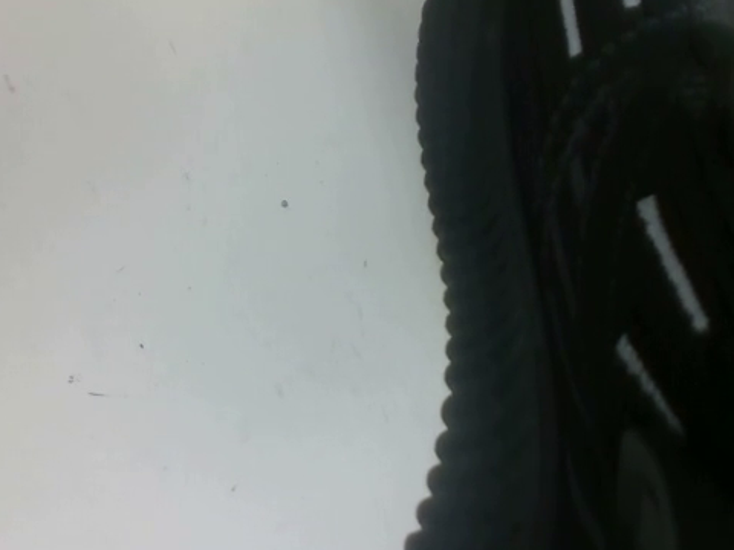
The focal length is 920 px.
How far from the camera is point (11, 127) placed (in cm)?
41.5

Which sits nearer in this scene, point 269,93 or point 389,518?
point 389,518

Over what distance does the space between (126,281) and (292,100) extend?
0.131m

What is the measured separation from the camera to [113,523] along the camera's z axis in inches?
14.33

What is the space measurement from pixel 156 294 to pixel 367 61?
175 mm

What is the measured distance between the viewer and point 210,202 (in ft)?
1.419

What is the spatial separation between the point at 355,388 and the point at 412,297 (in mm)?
57

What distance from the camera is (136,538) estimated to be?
365mm

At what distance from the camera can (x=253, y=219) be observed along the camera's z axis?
0.436 m

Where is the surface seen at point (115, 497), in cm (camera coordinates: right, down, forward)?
(-10.2, 9.0, 36.8)

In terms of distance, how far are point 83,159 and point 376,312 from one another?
15.3 cm

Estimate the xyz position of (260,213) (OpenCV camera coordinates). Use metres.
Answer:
(-0.051, -0.030, 0.438)

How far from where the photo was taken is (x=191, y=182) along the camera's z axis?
17.06 inches

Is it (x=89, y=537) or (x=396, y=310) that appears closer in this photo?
(x=89, y=537)

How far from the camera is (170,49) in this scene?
458 millimetres

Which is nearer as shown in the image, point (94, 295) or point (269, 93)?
point (94, 295)

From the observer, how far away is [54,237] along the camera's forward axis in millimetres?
402

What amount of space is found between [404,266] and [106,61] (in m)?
0.174

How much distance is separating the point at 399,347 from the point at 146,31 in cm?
20.0

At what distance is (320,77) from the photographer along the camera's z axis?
479 millimetres

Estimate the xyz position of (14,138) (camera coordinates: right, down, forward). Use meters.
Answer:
(-0.158, -0.061, 0.413)
